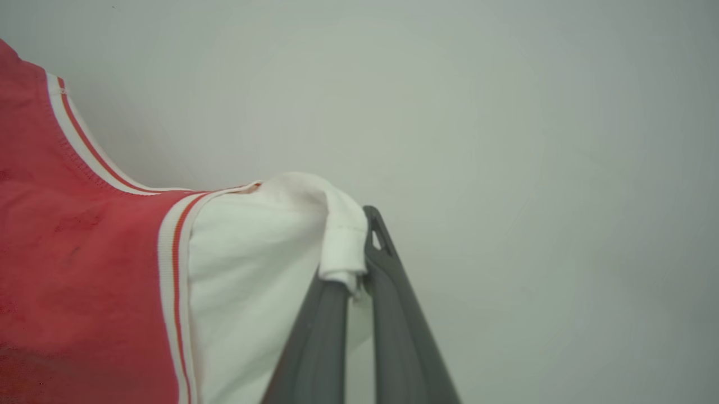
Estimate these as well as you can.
Question: need distance the surface at (x=547, y=112) to the surface at (x=340, y=68)
Roughly is fine. Tell me briefly.
Answer: Roughly 19 centimetres.

Question: Camera distance of the surface at (x=127, y=67)? Roughly is fine. Tell me briefly.
Answer: Depth: 27 centimetres.

Question: Along the viewing direction, how far away is the surface at (x=202, y=115)? Roughly is fine. Answer in a sentence.
Answer: It's roughly 26 centimetres from the lens.

Question: Compute the norm of the vector from the surface at (x=474, y=149) to the surface at (x=127, y=67). Roughly is fine. Answer in a sentence.
Answer: I get 35 centimetres.

Question: How far is the surface at (x=103, y=70) from me, looking through this camera? Roughly is fine. Tell me briefly.
Answer: Roughly 27 centimetres.

